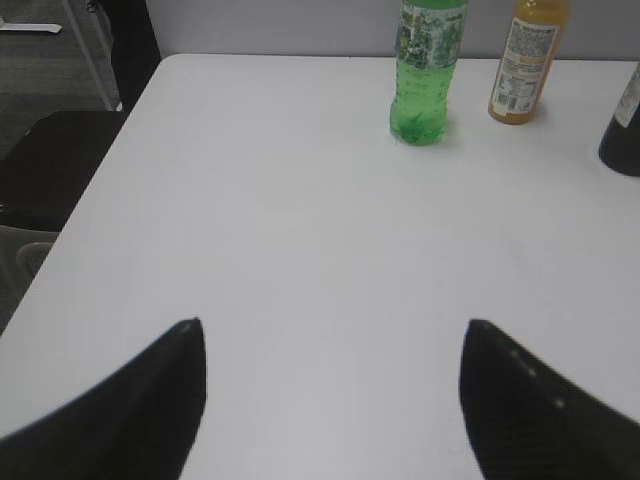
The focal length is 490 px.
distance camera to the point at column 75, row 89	191.6cm
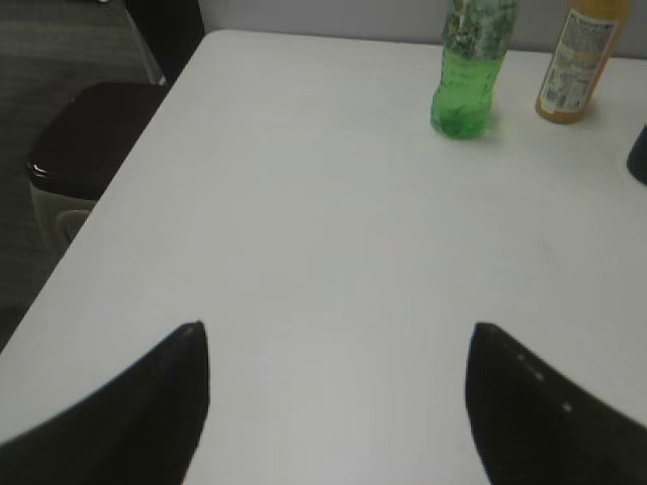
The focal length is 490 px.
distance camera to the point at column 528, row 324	38.4cm
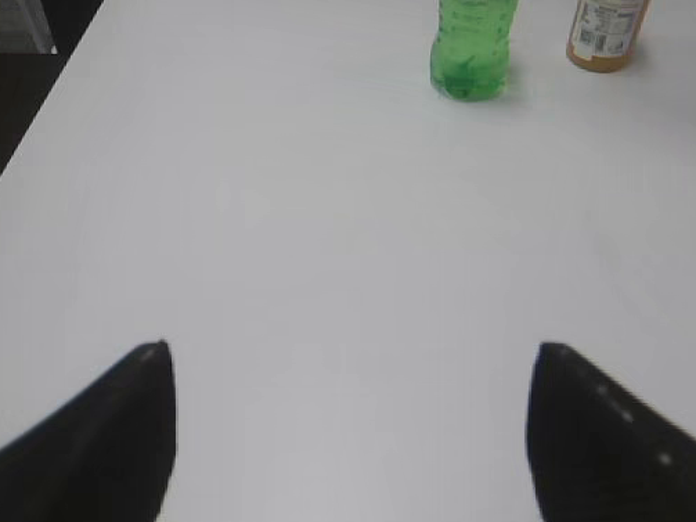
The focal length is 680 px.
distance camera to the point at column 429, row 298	41.6cm
